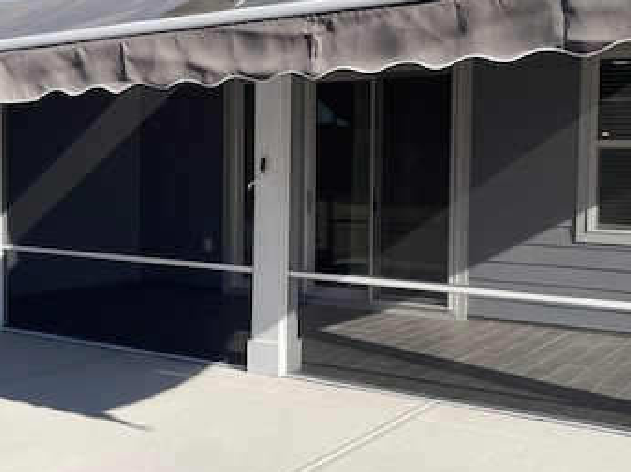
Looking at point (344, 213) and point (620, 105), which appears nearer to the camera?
point (620, 105)

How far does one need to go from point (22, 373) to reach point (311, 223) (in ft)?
9.74

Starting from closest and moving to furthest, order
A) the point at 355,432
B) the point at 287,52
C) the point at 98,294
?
the point at 287,52 → the point at 355,432 → the point at 98,294

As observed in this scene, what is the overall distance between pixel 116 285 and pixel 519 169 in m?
5.19

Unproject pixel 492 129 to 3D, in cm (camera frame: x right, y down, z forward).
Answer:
(162, -98, 769)

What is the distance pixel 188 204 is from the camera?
1028 centimetres

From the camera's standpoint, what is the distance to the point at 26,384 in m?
5.87

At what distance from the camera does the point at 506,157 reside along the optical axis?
300 inches

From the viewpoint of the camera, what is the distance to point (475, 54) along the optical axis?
350 cm

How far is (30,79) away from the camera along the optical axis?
4.85 metres

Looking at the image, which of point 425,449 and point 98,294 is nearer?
point 425,449

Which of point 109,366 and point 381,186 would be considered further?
point 381,186

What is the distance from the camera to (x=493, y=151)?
25.2 feet

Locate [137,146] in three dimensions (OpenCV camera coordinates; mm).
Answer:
(-2213, -1123, 10636)

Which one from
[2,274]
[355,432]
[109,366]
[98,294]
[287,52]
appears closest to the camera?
[287,52]

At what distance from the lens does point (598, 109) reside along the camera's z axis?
7.01 metres

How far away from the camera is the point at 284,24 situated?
4043mm

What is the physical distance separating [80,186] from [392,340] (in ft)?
14.6

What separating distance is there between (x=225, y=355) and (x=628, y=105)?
3841 mm

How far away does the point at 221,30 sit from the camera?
4.23 meters

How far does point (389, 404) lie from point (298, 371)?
3.17 ft

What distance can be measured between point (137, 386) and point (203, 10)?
2.58m

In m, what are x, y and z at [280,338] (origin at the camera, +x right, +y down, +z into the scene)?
(-0.24, 0.72, 6.01)
